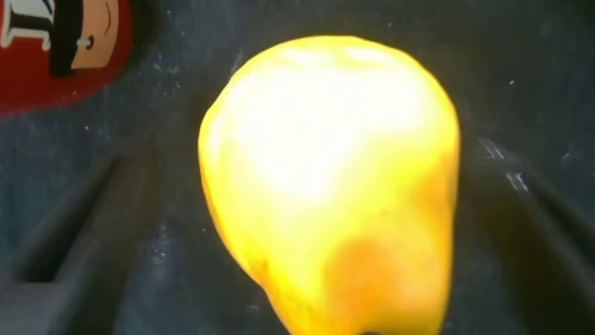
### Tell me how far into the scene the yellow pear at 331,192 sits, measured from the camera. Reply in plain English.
About 81 mm.

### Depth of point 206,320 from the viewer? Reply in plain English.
That's 159 mm.

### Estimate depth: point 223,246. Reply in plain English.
Depth: 151 mm.

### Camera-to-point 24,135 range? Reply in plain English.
Looks like 143 mm.

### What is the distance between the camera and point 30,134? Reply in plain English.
Looks like 143 mm.

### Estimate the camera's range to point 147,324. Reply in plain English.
I'd say 161 mm.

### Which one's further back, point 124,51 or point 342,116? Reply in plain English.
Point 124,51 is the farther one.

